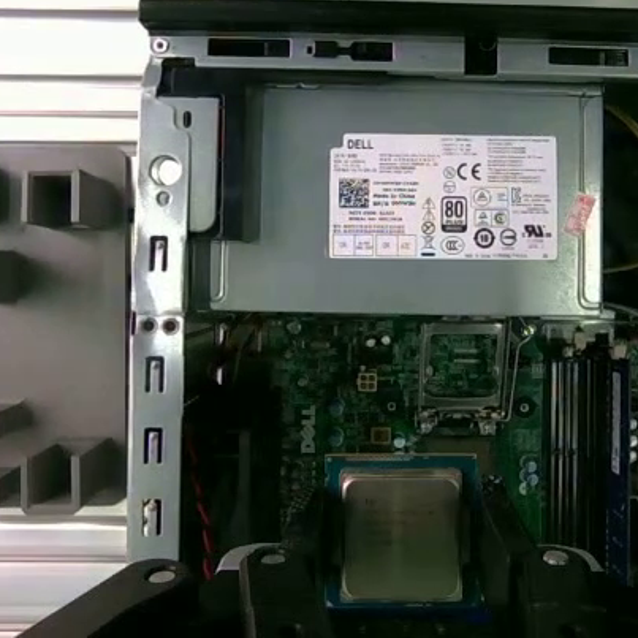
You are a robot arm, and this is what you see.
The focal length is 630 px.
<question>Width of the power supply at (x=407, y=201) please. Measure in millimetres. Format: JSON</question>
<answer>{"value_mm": 78}</answer>
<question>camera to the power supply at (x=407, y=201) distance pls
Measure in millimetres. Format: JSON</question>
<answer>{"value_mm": 213}</answer>
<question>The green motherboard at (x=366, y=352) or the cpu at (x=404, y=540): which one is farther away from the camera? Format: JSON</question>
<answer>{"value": "green motherboard"}</answer>
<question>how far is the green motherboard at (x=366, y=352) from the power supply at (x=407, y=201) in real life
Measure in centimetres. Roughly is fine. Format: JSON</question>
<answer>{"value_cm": 16}</answer>
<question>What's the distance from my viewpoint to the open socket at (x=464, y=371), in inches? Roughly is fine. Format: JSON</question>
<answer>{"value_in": 14}</answer>
